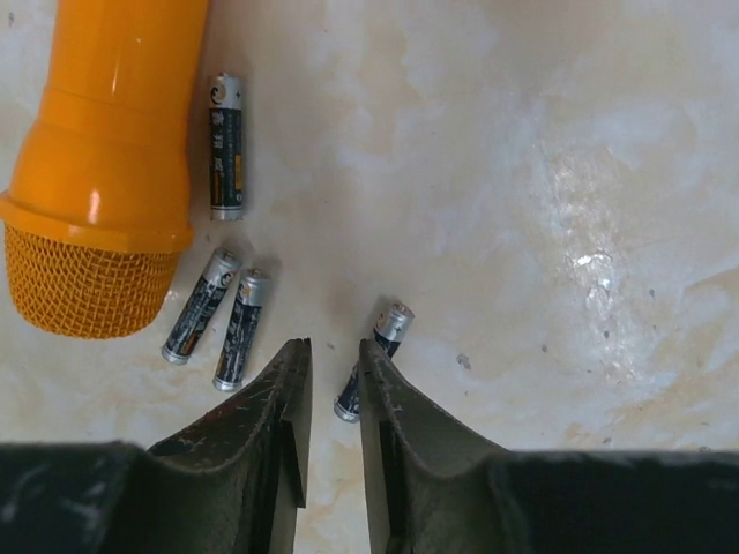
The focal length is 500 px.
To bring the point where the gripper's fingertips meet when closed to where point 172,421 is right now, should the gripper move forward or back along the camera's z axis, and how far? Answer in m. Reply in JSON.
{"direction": "forward", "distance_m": 0.032}

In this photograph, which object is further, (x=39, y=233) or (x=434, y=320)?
(x=434, y=320)

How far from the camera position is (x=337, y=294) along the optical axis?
164 millimetres

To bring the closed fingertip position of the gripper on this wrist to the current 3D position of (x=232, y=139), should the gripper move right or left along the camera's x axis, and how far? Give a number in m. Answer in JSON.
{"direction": "left", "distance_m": 0.029}

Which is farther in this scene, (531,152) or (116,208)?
(531,152)

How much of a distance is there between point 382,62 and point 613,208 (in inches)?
3.17

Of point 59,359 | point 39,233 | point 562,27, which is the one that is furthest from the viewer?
point 59,359

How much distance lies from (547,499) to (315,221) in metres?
0.134

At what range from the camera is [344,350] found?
0.168 metres

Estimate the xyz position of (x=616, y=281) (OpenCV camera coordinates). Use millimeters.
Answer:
(75, 1, 156)

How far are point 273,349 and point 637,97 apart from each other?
0.135 metres

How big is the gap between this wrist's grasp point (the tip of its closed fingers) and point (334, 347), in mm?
20

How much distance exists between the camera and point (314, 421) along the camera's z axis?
0.175m

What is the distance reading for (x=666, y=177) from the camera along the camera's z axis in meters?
0.148

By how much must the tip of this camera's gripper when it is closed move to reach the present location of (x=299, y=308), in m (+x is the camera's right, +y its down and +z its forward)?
(-0.012, -0.011, 0.017)

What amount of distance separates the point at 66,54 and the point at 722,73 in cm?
17.1

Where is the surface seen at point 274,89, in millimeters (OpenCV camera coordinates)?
(-29, -57, 150)

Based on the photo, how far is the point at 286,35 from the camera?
0.146 meters

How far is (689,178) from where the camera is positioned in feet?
0.484

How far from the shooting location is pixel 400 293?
0.162 metres

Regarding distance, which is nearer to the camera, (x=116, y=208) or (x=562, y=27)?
(x=116, y=208)

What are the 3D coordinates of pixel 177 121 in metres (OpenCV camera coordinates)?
(-0.051, -0.041, 0.130)

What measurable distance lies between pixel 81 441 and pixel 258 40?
0.523 ft

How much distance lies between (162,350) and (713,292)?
17.6 cm

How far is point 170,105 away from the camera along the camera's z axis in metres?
0.126

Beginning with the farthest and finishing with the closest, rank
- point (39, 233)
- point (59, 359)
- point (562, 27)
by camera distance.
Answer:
point (59, 359) > point (562, 27) > point (39, 233)

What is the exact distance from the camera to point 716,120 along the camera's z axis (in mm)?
143
